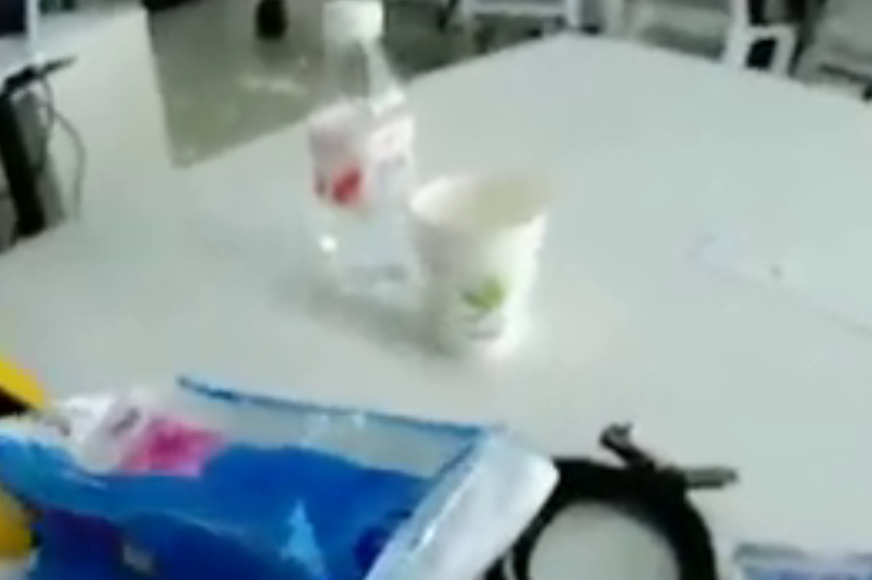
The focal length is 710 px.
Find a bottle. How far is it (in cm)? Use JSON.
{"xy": [363, 119], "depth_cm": 36.8}
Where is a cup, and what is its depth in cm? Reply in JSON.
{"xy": [498, 269], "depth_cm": 34.0}
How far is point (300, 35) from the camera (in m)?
4.41
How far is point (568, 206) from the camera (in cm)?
51.7
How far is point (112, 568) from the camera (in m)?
0.15
